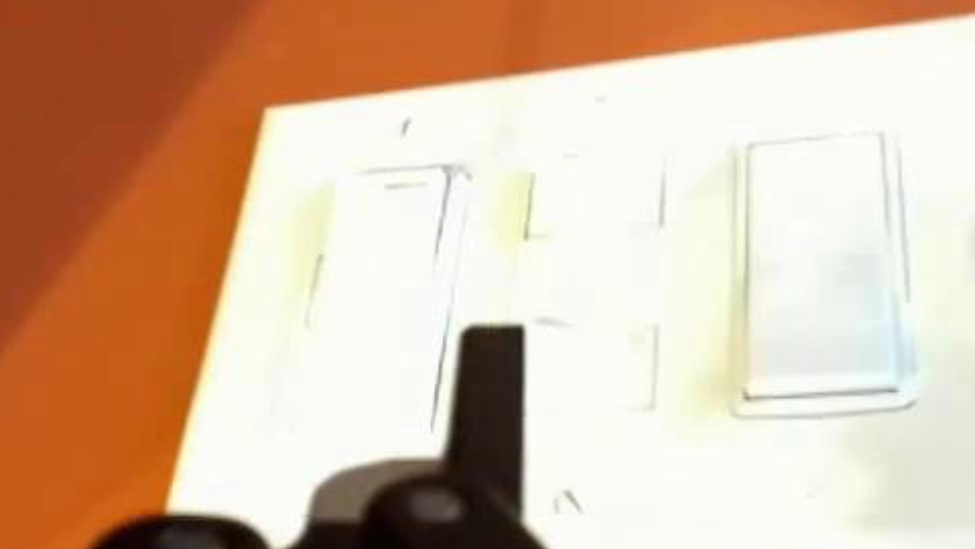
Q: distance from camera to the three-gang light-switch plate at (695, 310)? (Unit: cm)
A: I'd say 28.1 centimeters.
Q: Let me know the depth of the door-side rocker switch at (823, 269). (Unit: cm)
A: Around 27.9 centimeters.
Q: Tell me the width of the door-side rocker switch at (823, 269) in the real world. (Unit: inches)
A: Looks like 1.2 inches.
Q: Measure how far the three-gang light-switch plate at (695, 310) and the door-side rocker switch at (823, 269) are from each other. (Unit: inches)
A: Roughly 1.0 inches in a straight line.
